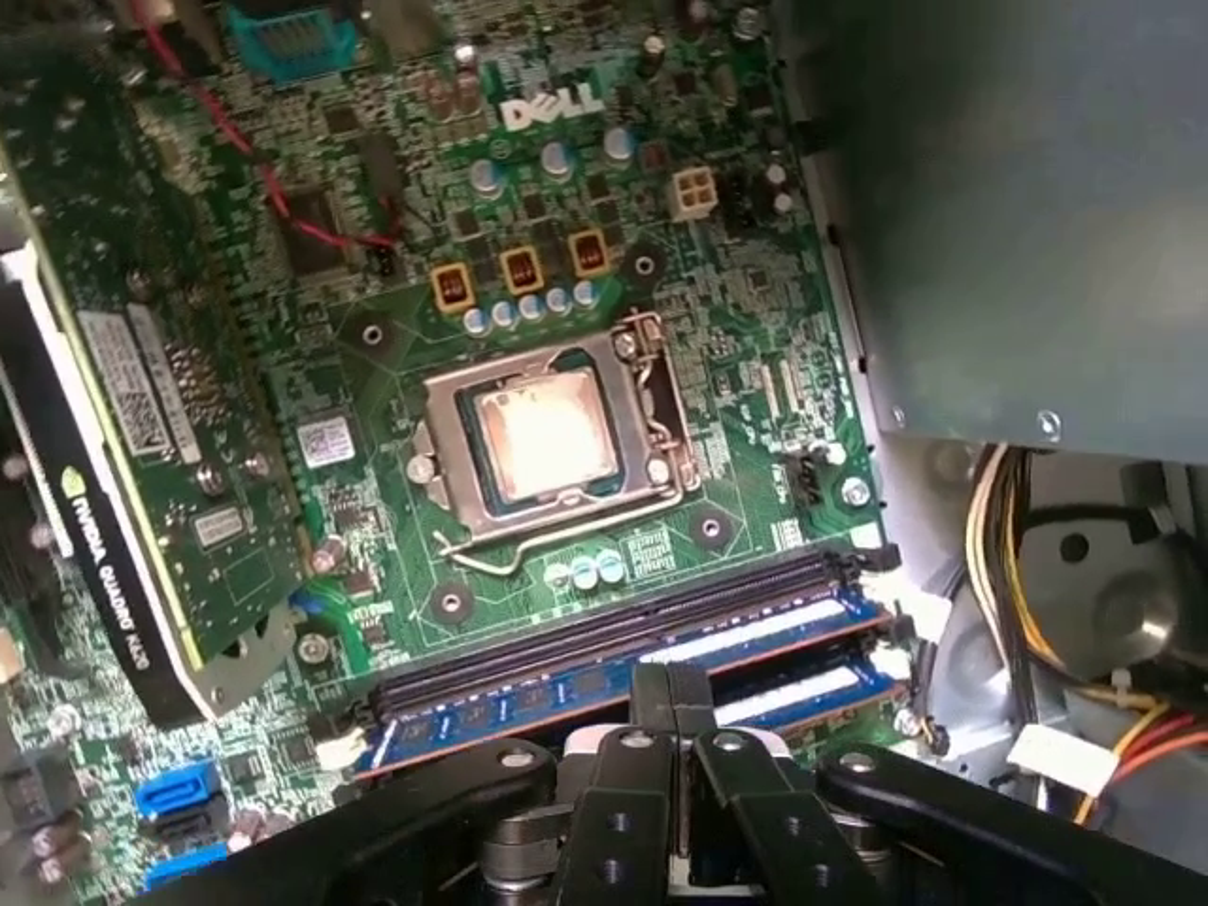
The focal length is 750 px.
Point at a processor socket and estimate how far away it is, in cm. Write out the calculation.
Pixel: (552, 435)
Edge pixels: (420, 482), (679, 402)
Span in pixels = √((679 - 420)² + (482 - 402)²) = 271 px
Real span ≈ 7.4 cm
Depth = focal length × real span / span in pixels = 750 × 7.4 / 271 = 20.5 cm
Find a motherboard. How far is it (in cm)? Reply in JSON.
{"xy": [429, 306], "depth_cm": 19.8}
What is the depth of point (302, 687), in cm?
20.3
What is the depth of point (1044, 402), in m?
0.148
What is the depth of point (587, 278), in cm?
20.2
